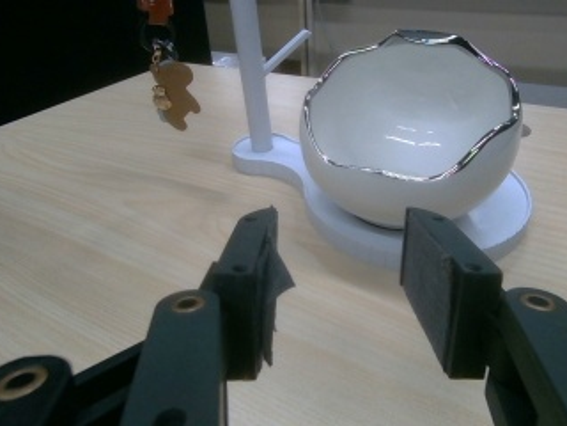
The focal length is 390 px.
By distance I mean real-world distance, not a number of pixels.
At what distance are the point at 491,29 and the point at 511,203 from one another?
54.88 inches

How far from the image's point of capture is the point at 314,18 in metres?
1.613

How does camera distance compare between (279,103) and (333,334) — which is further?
(279,103)

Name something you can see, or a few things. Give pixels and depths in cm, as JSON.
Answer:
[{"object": "brown gingerbread-shaped charm", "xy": [174, 94], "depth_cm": 29.7}, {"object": "white egg-shaped bowl", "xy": [413, 134], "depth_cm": 27.7}]

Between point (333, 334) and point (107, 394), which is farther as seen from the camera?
point (333, 334)

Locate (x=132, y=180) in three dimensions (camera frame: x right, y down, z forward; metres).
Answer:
(-0.138, -0.030, 0.361)

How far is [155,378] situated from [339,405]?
146 mm

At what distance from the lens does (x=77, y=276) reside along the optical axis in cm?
26.2

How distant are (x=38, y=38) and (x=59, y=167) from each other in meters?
0.732

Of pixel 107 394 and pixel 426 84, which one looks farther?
pixel 426 84

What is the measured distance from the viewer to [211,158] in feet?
1.254

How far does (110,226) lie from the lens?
304 millimetres

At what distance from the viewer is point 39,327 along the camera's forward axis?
23.0 cm

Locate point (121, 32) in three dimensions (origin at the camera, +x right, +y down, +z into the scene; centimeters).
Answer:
(-44.0, -49.1, 107.1)

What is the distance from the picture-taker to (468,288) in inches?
2.74

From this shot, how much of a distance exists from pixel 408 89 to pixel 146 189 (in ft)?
0.764

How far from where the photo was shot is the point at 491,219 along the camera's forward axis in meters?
0.252

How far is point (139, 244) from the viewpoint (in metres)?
0.284
